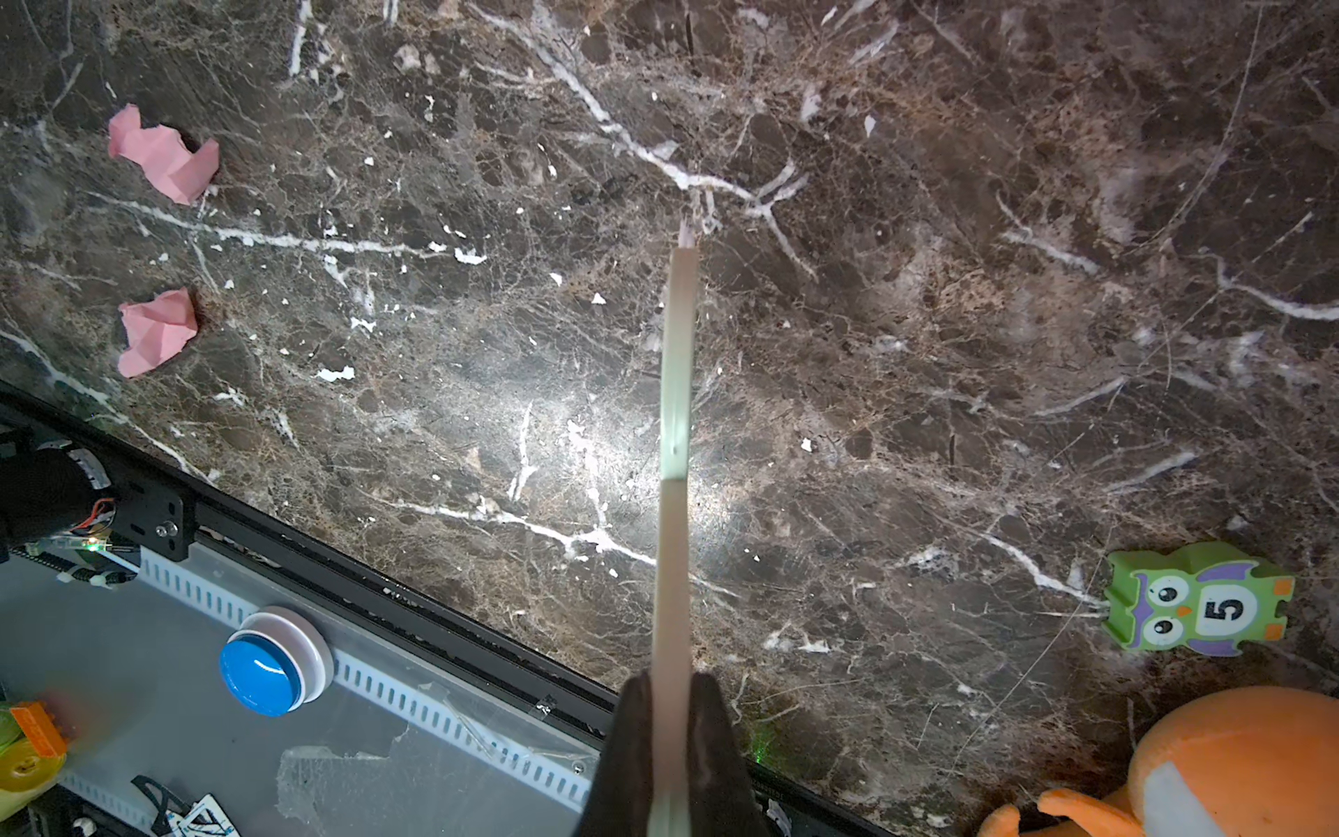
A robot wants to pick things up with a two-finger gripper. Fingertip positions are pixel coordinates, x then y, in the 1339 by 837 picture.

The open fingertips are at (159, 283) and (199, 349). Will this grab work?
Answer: Yes

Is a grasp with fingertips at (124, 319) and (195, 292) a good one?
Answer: Yes

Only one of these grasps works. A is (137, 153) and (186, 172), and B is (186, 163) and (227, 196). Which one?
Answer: B

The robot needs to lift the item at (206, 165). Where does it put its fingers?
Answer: [[170, 160], [231, 219]]

